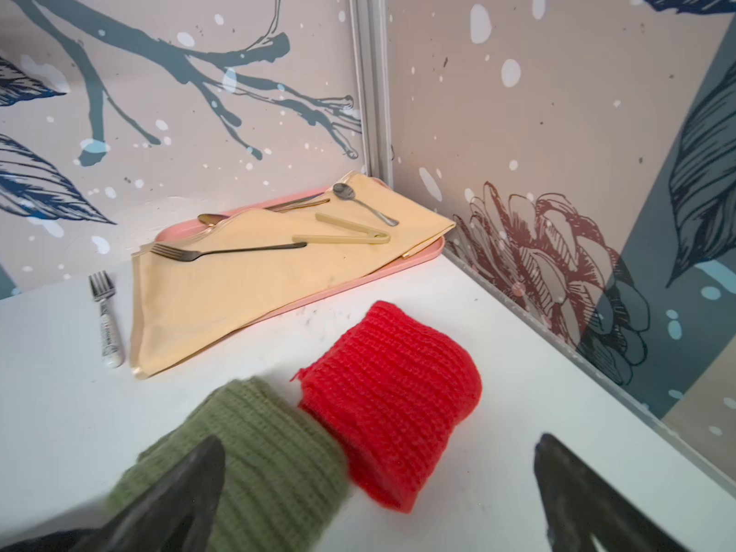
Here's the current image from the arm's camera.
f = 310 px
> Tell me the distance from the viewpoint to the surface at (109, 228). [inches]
It's about 19.4 in away.
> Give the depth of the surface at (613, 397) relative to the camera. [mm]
I'd estimate 253 mm.
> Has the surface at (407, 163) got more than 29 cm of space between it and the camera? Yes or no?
yes
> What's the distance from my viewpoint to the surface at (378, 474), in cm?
Roughly 19.3 cm.
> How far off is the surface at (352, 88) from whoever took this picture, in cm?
That's 57.7 cm.
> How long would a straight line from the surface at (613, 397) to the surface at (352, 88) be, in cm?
approx 58.0 cm
